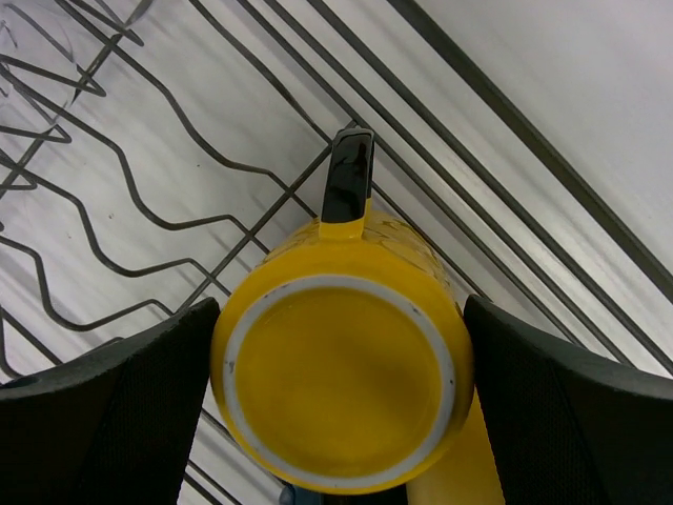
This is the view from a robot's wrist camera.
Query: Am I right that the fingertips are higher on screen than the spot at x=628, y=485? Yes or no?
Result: yes
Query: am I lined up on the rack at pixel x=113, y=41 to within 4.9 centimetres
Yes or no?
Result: no
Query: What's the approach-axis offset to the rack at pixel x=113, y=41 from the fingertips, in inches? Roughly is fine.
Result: 5 inches
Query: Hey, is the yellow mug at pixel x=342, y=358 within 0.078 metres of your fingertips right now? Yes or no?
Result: yes
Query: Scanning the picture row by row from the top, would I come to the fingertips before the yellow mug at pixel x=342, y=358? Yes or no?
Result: yes
